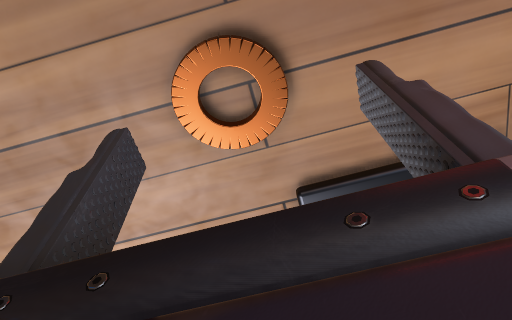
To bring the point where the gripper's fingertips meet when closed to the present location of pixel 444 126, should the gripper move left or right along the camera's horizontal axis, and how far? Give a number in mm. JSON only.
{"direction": "right", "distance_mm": 59}

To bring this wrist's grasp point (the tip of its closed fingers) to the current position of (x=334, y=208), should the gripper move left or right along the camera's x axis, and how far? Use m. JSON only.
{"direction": "right", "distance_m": 0.020}

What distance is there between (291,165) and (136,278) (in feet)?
0.888

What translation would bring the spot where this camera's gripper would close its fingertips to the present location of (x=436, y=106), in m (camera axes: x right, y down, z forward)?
(0.062, 0.003, -0.066)

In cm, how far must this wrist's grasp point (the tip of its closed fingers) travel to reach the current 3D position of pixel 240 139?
12.5

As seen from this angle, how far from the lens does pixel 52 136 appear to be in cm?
31.2

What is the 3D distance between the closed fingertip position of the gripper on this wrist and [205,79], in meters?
0.123

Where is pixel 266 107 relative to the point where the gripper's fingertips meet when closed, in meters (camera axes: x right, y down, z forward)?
(0.014, -0.021, 0.113)

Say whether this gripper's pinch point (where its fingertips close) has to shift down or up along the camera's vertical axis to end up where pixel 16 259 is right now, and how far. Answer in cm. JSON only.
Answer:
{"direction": "down", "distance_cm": 4.8}

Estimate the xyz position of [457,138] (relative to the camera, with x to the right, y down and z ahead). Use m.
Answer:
(0.053, -0.006, 0.100)

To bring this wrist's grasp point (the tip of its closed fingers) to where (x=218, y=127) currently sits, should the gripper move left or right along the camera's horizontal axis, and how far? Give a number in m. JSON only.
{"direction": "left", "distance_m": 0.025}

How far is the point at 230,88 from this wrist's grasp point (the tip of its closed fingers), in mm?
121

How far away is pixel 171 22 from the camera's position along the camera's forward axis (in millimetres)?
273

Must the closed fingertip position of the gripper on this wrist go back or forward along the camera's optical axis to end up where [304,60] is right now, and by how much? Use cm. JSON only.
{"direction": "forward", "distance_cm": 10.6}

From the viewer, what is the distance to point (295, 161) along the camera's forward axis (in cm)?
33.4

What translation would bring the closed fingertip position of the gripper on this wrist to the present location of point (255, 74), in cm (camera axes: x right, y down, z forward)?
(0.5, -4.4, 10.0)

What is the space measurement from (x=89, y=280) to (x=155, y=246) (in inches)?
0.54

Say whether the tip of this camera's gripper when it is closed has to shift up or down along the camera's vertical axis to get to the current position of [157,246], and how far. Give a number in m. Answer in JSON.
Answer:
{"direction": "down", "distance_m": 0.038}

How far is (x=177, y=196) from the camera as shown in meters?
0.346

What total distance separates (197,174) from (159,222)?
0.065 meters
